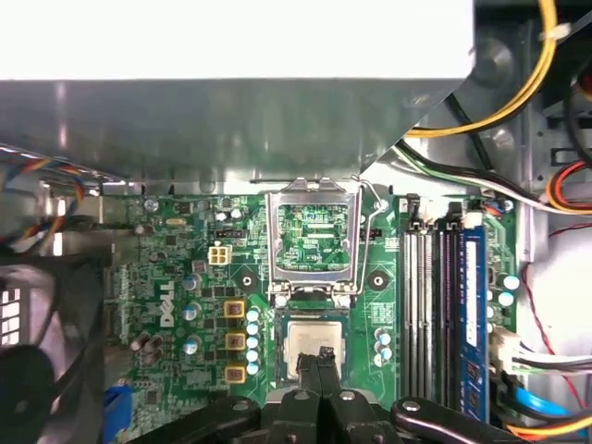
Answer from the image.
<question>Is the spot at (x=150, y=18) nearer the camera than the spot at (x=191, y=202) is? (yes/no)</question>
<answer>yes</answer>
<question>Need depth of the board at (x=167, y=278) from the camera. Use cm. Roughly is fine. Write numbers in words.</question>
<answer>twenty-one centimetres</answer>
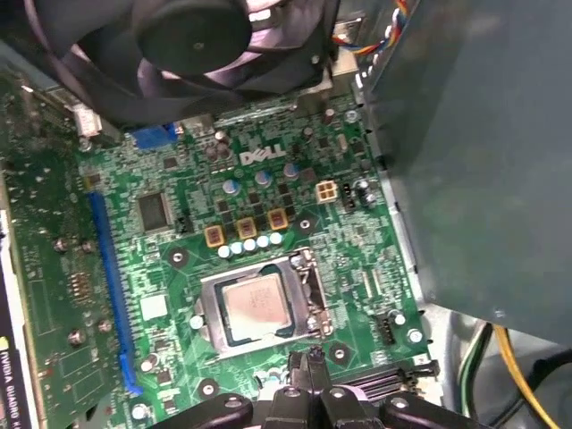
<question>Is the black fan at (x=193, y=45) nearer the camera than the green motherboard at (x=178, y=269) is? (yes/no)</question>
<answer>yes</answer>
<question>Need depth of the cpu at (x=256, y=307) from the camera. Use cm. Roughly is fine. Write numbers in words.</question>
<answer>nineteen centimetres</answer>
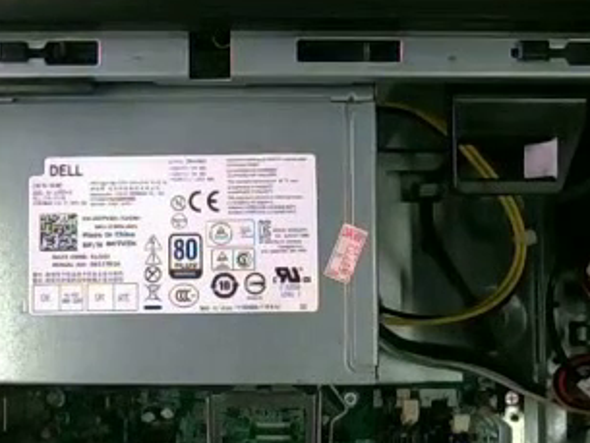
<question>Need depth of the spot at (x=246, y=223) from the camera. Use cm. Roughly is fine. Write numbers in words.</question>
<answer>twenty-one centimetres</answer>
